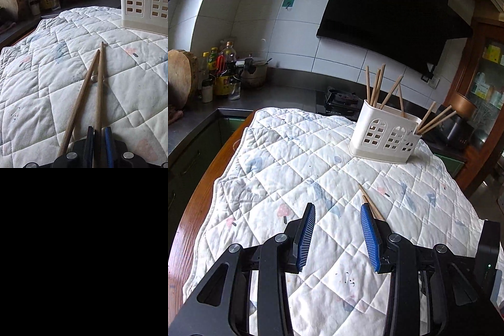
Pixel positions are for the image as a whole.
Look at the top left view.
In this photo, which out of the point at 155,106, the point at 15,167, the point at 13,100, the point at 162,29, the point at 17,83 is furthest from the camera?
the point at 162,29

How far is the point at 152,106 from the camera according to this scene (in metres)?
0.136

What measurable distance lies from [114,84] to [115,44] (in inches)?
4.42

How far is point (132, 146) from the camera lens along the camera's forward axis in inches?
4.28

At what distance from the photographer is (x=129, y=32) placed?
11.24 inches

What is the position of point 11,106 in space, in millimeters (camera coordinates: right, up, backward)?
(-111, -31, -173)

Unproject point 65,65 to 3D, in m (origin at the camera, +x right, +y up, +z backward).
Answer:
(-0.031, 0.032, -0.218)

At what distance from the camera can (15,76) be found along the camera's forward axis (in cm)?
22.7

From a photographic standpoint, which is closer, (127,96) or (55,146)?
(55,146)

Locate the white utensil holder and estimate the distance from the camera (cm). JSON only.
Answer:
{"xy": [157, 6], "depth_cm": 22.8}

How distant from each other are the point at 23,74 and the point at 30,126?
0.117 meters

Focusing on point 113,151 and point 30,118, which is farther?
point 30,118

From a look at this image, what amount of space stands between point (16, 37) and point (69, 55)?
524 millimetres

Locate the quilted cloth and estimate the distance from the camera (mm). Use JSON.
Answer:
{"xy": [161, 91], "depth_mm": 148}

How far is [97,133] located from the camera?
0.120m

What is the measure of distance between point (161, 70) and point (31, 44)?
32.0 centimetres

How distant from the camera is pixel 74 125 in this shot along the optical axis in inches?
5.31

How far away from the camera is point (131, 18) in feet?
0.935

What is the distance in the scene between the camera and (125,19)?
0.296 m
